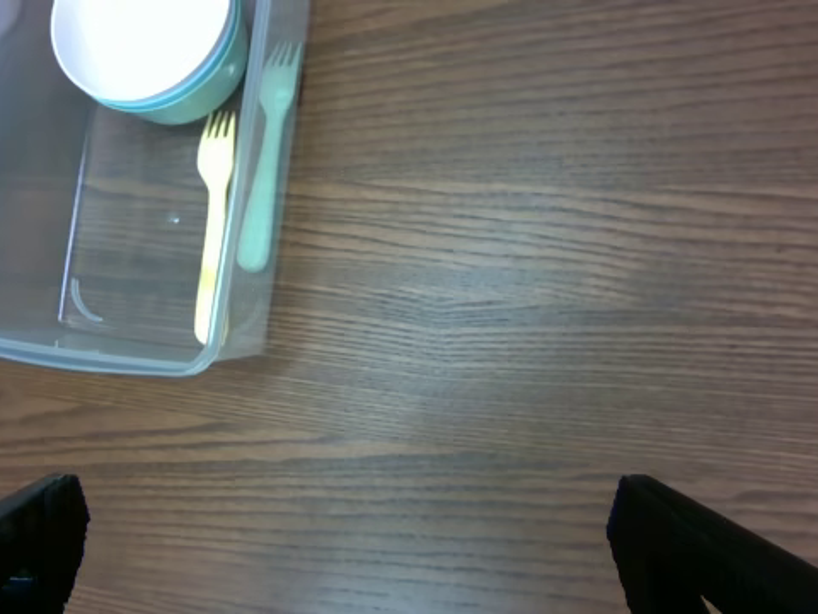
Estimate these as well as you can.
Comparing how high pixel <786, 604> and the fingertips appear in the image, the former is lower.
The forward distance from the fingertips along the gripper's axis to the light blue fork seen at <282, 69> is 293 millimeters.
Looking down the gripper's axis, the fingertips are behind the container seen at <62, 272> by 301 millimeters.
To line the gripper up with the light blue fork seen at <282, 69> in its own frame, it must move 62 millimeters up.
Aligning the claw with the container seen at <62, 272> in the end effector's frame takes 204 millimeters left and 74 millimeters down.
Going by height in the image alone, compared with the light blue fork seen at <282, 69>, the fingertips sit lower.
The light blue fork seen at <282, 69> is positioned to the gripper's left.
